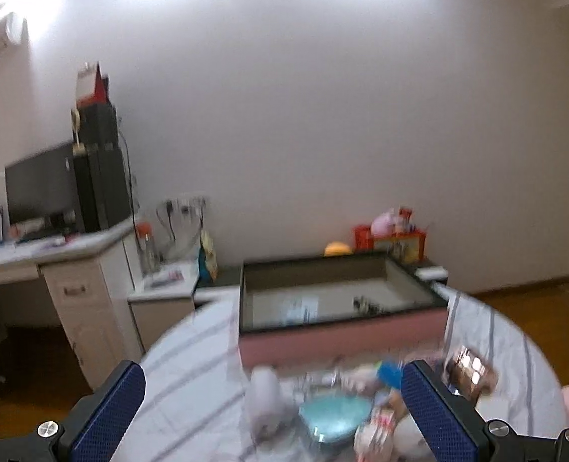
From where the camera is, is the pink box seen at x=343, y=340 the more distant one compared to the white bottle seen at x=265, y=402? Return a boolean.
True
How far is the teal case seen at x=333, y=418 from me, looking through this camera? [cm]
Approximately 23.1cm
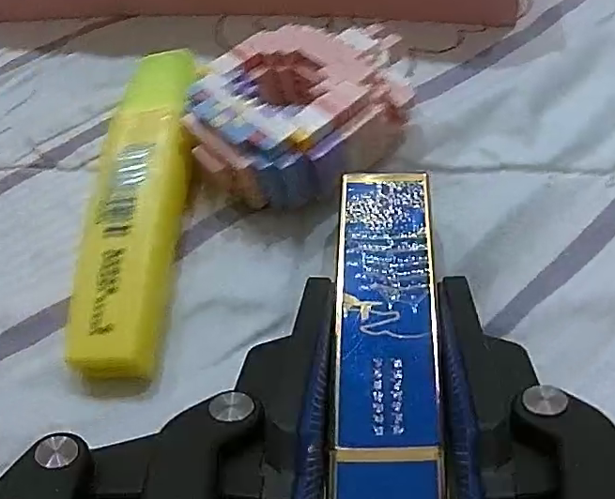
From where the camera is, is the pink block model seen at x=291, y=111 the more distant one compared to the long blue box seen at x=390, y=336? Return a boolean.
True
How far is the yellow highlighter seen at x=131, y=223 from me, looking through this camera? [cm]
Approximately 13.4cm
